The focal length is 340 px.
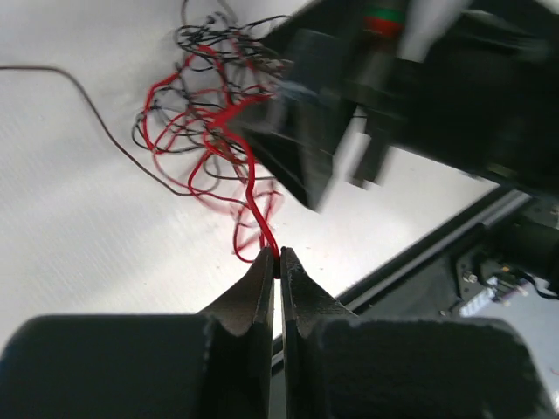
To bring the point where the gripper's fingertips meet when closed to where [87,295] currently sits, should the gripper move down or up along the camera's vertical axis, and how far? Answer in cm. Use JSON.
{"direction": "down", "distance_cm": 3.9}

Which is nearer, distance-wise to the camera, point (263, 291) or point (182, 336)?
point (182, 336)

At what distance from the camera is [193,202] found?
25.8cm

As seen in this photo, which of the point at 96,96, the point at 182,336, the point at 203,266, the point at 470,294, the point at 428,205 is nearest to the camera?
the point at 182,336

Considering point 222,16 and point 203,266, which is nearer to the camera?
point 222,16

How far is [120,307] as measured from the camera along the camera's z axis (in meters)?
0.261

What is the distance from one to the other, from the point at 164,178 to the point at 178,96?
0.057 m

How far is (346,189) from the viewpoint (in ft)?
1.029

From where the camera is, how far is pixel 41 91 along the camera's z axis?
0.198 metres

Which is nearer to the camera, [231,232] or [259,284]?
[259,284]

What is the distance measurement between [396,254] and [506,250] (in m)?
0.164

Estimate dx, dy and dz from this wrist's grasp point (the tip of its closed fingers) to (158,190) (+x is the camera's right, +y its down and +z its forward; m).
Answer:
(-0.083, -0.036, 0.095)

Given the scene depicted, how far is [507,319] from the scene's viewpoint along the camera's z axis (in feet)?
1.680

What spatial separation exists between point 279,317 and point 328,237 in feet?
0.743

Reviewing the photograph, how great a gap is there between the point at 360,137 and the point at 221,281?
170mm

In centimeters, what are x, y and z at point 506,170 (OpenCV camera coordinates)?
(7.9, -1.6, 11.7)

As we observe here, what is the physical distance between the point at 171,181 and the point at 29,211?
0.089m

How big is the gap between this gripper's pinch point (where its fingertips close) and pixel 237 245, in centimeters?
14.0

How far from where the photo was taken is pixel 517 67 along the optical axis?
0.348 ft

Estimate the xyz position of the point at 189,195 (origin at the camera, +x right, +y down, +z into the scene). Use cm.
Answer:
(-6.5, -1.7, 25.5)

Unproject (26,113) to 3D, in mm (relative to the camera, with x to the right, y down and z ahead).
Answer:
(-146, -61, 199)

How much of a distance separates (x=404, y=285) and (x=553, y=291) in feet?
0.562

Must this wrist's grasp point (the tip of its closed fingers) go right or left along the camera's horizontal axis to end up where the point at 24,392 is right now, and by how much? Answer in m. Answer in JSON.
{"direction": "left", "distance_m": 0.020}

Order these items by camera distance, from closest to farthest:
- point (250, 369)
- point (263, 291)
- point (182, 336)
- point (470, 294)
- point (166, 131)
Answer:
1. point (182, 336)
2. point (250, 369)
3. point (263, 291)
4. point (166, 131)
5. point (470, 294)

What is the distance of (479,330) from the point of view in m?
0.033

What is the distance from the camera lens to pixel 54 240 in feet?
0.746

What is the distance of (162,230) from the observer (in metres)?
0.255
